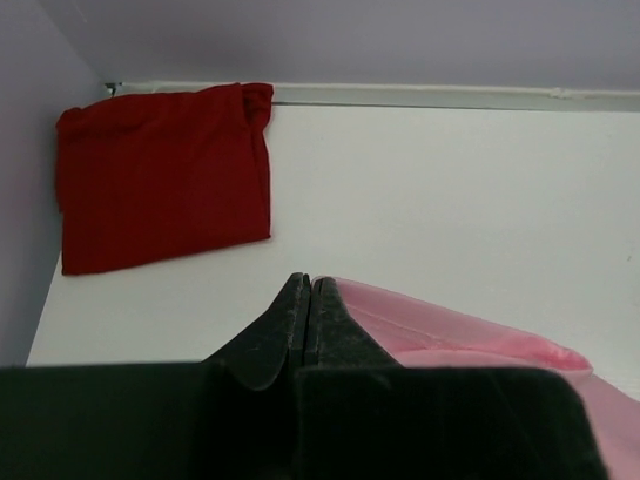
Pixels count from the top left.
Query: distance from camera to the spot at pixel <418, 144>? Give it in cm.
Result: 55.3 centimetres.
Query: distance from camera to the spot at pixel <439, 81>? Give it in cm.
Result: 58.0 centimetres.
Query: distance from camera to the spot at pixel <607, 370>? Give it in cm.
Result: 43.9 centimetres.
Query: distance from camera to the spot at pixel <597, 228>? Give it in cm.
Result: 49.3 centimetres.
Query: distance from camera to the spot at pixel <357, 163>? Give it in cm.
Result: 55.2 centimetres.
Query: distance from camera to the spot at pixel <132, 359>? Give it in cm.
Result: 49.0 centimetres.
